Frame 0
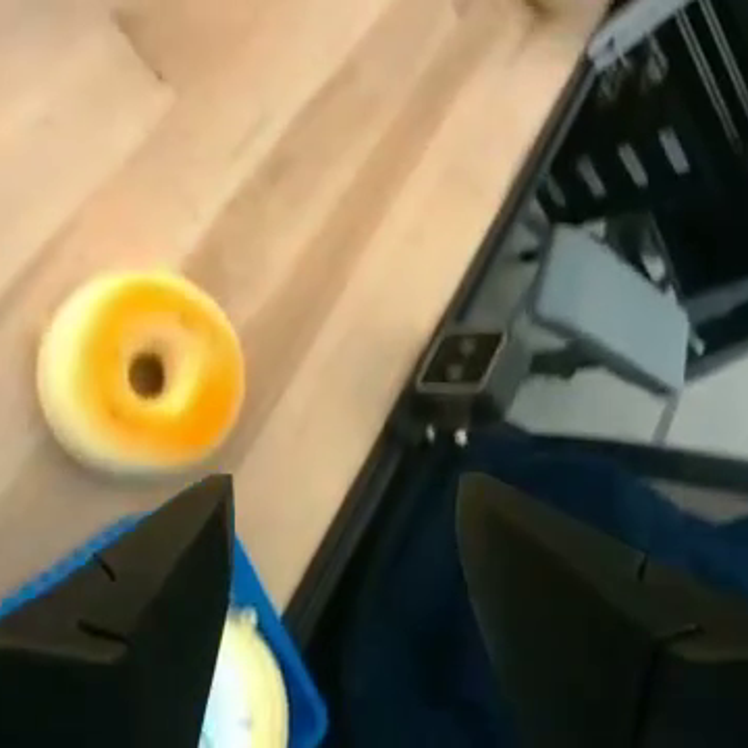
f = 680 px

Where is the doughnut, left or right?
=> left
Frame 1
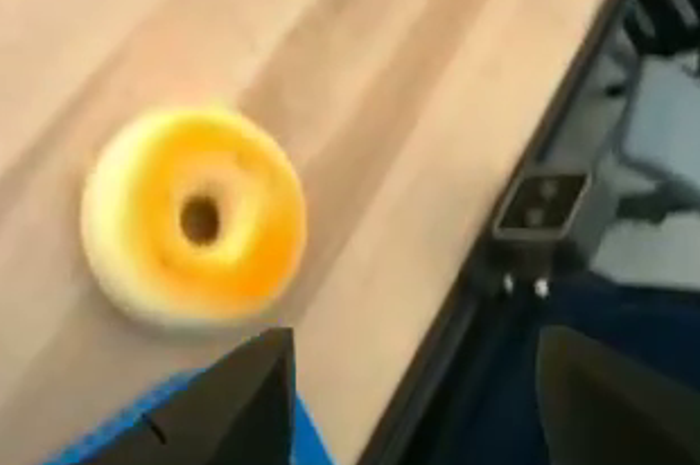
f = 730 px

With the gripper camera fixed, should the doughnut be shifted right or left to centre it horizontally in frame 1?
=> right
